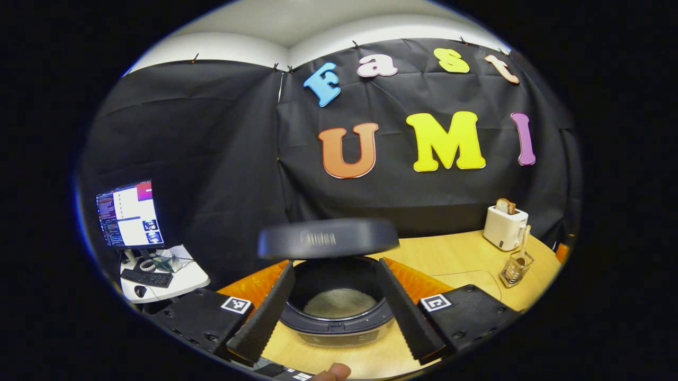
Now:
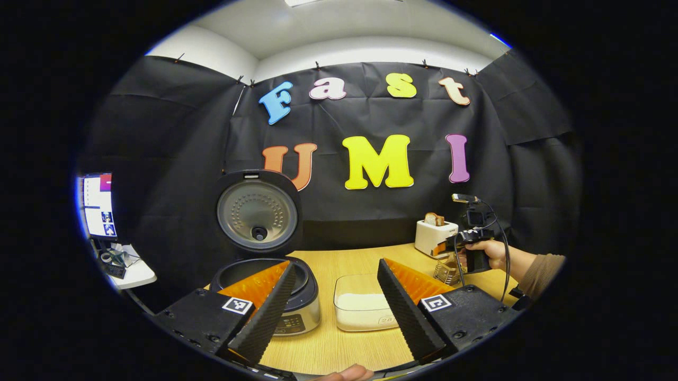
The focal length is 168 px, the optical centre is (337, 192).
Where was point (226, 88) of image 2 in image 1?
[264, 77]
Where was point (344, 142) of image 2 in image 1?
[408, 119]
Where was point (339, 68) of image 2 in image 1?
[380, 45]
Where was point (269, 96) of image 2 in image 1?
[313, 78]
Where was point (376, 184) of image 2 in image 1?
[447, 165]
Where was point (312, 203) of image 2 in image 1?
[378, 188]
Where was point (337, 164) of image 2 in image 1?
[403, 144]
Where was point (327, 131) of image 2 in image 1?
[386, 109]
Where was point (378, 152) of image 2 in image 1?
[446, 130]
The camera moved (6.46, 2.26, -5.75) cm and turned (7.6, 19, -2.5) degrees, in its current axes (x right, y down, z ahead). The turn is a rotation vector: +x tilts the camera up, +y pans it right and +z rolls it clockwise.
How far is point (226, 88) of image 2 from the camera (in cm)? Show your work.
Match in image 1: (264, 77)
Lens distortion: too large to triangulate
Estimated depth: about 79.2 cm
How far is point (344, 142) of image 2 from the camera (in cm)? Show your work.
Match in image 1: (408, 119)
Lens distortion: too large to triangulate
Estimated depth: about 83.8 cm
